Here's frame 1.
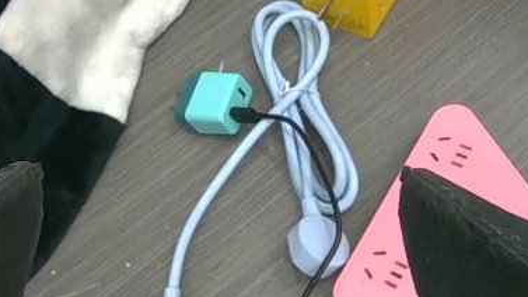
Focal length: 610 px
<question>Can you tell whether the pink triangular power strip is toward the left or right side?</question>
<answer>right</answer>
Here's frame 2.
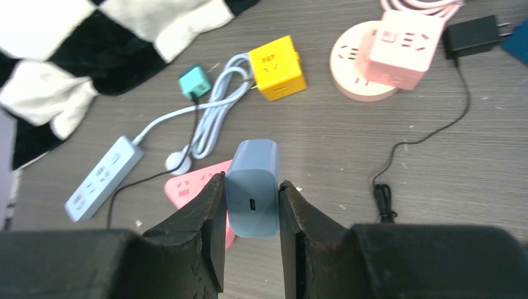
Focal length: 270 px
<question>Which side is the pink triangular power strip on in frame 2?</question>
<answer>left</answer>
